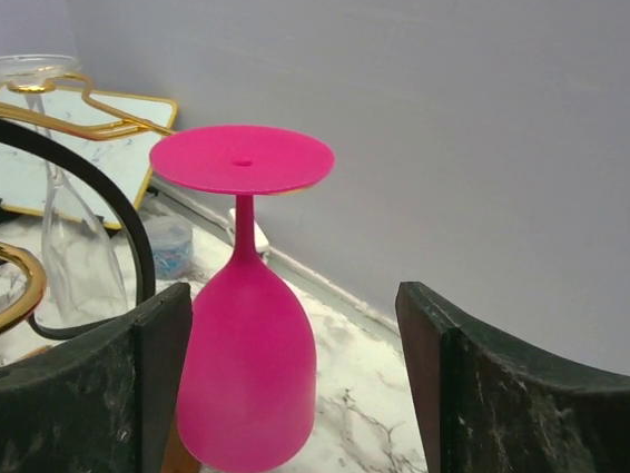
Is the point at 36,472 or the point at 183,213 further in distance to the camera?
the point at 183,213

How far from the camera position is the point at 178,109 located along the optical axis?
634 mm

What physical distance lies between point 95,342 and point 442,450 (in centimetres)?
8.3

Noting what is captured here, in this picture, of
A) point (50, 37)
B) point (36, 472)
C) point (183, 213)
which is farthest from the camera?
point (50, 37)

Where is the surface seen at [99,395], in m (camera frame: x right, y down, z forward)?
(-0.041, 0.030, 0.083)

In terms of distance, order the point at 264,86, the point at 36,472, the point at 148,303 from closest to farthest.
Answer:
the point at 36,472 < the point at 148,303 < the point at 264,86

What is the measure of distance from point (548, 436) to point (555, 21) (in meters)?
0.33

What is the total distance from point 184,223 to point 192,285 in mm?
78

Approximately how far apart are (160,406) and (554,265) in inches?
13.54

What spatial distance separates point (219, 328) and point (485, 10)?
297mm

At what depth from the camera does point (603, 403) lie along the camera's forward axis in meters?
0.05

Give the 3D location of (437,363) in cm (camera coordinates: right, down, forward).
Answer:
(3.0, 3.1, 10.5)

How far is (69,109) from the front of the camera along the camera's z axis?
2.112ft

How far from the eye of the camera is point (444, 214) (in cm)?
41.2

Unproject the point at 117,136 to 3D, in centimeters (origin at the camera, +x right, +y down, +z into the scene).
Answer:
(-10.5, -5.3, 23.1)

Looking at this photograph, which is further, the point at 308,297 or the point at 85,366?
the point at 308,297

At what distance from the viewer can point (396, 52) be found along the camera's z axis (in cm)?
38.3

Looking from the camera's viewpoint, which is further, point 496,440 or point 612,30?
point 612,30

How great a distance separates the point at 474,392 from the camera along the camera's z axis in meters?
0.08

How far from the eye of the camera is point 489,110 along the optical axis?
1.148 feet

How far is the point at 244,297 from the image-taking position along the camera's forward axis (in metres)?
0.21

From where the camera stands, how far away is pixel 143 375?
104 mm
